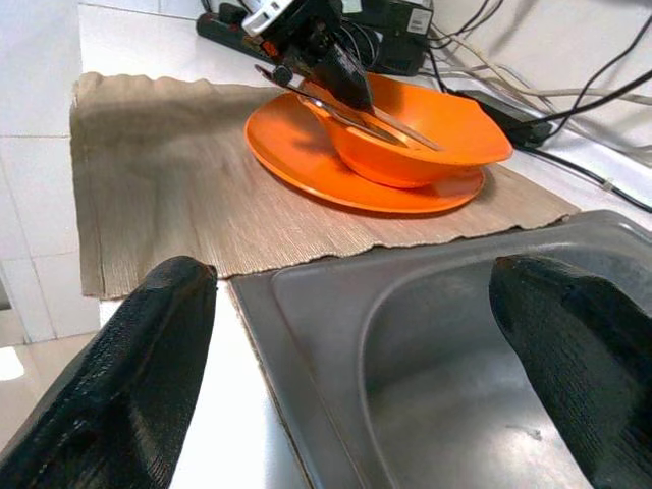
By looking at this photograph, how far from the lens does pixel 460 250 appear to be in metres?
0.307

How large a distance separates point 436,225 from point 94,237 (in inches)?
9.33

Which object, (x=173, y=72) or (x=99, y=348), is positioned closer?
(x=99, y=348)

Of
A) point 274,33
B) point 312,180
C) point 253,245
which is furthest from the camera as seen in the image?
point 312,180

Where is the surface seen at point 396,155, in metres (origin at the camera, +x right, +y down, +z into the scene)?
(0.051, -0.064, 0.293)

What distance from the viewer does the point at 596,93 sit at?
0.471 m

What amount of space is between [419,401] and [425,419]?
1.7 cm

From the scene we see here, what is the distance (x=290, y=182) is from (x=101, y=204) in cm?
12.9

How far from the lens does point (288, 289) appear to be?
233mm

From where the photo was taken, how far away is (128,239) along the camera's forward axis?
0.790 feet

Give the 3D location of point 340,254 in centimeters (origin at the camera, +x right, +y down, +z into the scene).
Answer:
(1.0, 0.7, 26.5)

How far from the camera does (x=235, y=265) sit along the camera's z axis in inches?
9.35

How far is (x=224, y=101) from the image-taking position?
436mm

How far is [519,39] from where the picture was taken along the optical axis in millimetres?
571

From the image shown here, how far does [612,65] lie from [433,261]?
379 millimetres

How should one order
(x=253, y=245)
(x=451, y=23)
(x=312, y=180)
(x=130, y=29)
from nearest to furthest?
(x=253, y=245) < (x=312, y=180) < (x=130, y=29) < (x=451, y=23)

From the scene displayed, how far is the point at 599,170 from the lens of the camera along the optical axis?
485mm

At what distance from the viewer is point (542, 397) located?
0.272 feet

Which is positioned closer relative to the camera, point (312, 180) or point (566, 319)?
point (566, 319)

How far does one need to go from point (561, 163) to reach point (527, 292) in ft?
1.587

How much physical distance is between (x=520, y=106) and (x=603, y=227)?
24.8 cm

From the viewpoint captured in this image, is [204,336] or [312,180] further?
[312,180]

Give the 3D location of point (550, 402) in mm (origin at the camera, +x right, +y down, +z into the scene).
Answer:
(45, 32, 80)
